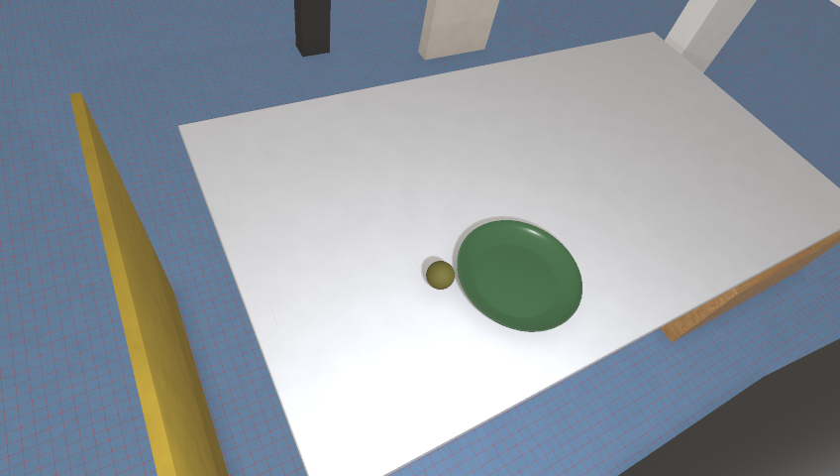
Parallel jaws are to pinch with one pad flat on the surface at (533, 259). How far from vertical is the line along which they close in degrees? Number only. 0
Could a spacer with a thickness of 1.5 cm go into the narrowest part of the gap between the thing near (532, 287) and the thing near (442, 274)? no
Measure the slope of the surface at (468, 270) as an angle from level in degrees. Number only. 25
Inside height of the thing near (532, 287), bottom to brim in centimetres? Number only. 2.9
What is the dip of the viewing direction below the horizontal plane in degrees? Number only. 53
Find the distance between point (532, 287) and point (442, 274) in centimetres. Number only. 20.9
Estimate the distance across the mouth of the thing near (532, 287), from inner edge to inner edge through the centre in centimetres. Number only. 26.0
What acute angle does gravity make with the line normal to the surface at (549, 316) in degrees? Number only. 25
